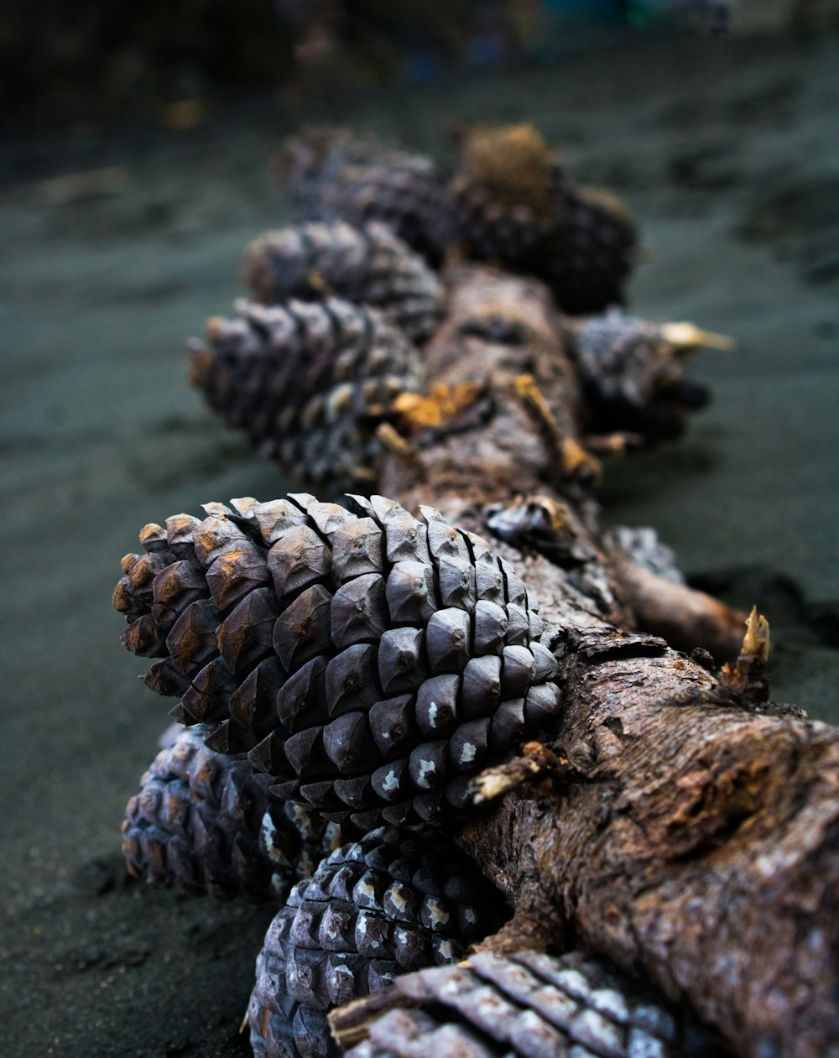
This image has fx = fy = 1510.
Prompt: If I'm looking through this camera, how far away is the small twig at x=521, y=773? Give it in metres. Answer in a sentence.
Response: The small twig at x=521, y=773 is at a depth of 0.341 m.

